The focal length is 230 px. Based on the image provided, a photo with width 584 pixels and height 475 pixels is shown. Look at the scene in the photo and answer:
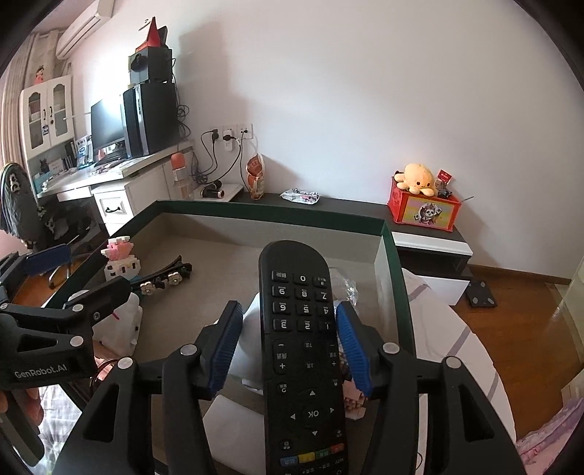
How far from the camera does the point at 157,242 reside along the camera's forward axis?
0.851ft

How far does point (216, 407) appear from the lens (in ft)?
0.328

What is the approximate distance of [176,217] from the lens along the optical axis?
0.257 metres

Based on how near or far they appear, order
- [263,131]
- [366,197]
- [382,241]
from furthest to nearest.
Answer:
[366,197] > [263,131] > [382,241]

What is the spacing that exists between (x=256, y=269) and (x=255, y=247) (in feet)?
0.117

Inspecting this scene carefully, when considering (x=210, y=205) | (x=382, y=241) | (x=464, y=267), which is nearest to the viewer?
(x=382, y=241)

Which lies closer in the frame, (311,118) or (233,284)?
(233,284)

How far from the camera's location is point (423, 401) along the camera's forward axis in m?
0.109

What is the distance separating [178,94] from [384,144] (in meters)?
1.137

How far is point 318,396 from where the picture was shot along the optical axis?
0.087 m

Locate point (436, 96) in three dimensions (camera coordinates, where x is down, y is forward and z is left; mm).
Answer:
(-743, 712, -719)

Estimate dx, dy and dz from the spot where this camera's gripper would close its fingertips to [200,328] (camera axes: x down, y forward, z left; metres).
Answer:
(0.028, 0.039, 0.072)

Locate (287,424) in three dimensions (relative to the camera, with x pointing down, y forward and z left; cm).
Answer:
(7.4, 7.5, 0.0)

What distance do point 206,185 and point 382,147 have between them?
0.947m

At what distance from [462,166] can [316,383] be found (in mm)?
1303

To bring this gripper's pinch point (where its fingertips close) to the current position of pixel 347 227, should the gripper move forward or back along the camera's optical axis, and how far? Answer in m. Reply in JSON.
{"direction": "forward", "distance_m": 0.089}

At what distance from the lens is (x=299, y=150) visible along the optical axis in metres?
1.044

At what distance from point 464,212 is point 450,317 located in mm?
1240

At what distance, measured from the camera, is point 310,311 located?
0.370 ft

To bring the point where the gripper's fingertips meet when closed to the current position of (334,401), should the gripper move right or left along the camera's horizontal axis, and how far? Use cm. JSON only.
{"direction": "right", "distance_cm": 2.1}

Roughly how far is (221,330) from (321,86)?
43.54 inches

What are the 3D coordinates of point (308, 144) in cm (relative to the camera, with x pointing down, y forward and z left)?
(-51.9, 101.6, -10.1)

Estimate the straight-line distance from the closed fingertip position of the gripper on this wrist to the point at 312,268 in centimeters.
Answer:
2.9

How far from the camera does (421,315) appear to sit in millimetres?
174

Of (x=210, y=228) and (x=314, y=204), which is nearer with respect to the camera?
(x=210, y=228)

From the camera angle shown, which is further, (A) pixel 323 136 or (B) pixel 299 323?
(A) pixel 323 136

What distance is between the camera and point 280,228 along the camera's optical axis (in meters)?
0.235
